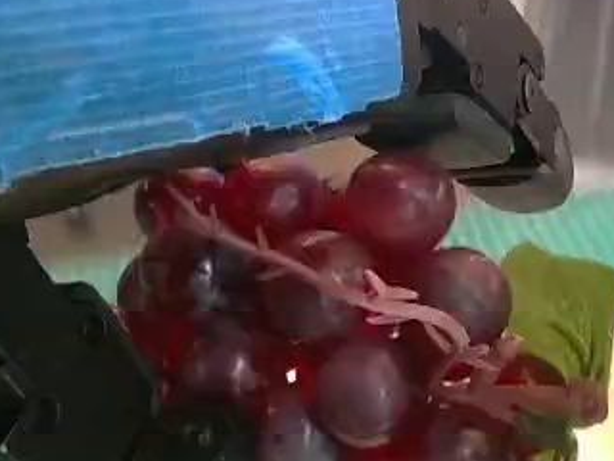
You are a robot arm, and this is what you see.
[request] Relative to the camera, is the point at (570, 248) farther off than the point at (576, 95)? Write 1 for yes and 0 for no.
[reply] 0
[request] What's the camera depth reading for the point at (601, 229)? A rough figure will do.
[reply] Its depth is about 44 cm.
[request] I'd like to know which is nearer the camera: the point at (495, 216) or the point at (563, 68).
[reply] The closer one is the point at (495, 216).
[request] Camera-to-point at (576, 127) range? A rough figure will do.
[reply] Roughly 143 cm.
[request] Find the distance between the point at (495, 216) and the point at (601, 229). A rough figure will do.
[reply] ~7 cm
